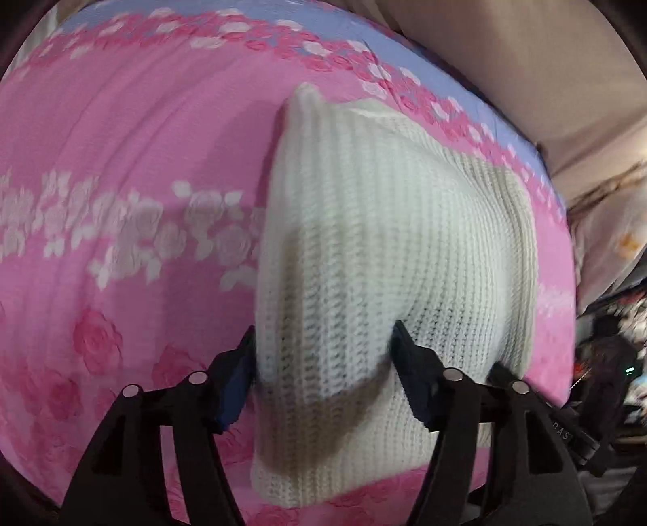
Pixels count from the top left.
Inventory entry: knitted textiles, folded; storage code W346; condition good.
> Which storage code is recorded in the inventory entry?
The recorded storage code is W346.
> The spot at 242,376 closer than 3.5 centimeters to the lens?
No
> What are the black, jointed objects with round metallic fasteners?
They are the jaws of a gripper.
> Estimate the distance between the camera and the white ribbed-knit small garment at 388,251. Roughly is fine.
10 centimeters
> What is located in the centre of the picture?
A folded white knit textile is located in the centre of the picture.
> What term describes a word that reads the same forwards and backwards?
A palindrome
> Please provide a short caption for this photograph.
Black gripper jaws are positioned at a folded white knit item on a round, floral-patterned surface.
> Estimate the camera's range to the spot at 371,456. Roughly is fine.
9 centimeters
